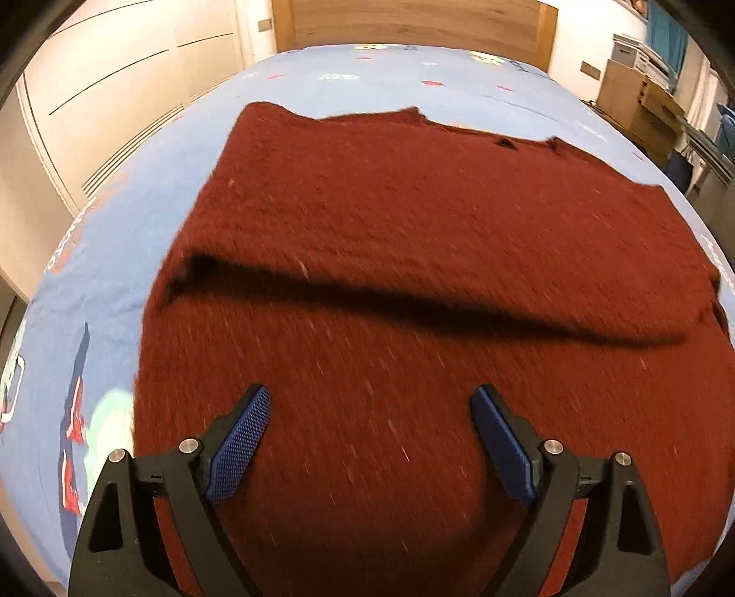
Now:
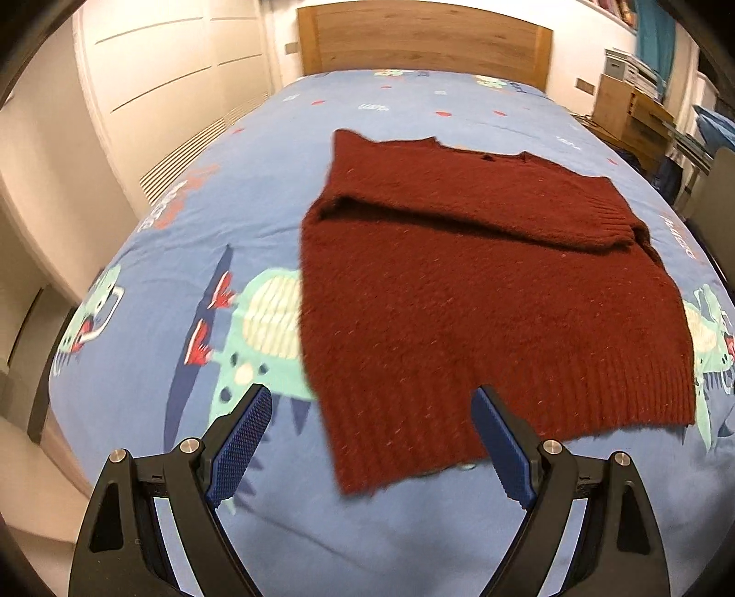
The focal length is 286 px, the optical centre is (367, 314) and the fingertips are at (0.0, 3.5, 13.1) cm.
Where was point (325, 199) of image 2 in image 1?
[174, 255]
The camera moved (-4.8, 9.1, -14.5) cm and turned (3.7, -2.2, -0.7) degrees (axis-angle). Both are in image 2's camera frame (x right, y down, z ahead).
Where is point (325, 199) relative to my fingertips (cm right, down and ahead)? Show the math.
In image 1: (174, 255)
Lens distortion: too large to triangulate
Estimated depth ~ 26.2 cm
Right of the camera ~ -4.1 cm
Down from the camera ~ -11.3 cm
Offset = (right, down, depth) - fingertips = (-4.1, -11.3, 26.2) - (0.0, 3.5, 13.1) = (-4.1, -14.8, 13.1) cm
Between the fingers? no
